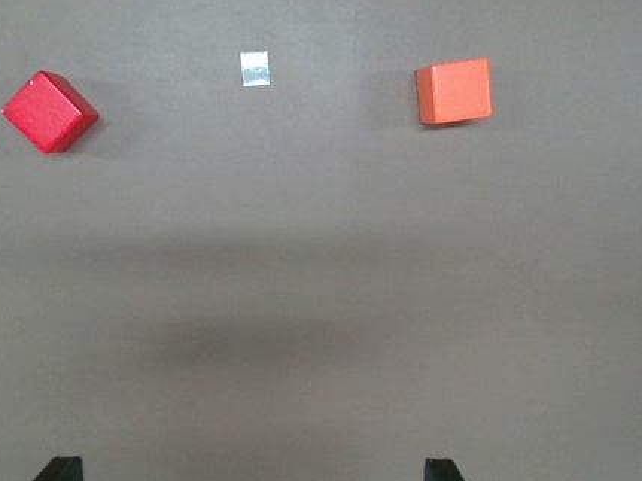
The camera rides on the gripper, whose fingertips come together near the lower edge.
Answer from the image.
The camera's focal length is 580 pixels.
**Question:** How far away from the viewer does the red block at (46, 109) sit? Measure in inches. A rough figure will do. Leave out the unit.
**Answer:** 18

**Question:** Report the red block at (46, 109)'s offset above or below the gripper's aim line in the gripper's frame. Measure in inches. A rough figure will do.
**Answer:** 6 up

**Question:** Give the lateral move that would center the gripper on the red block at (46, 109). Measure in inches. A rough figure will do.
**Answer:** 8 to the left

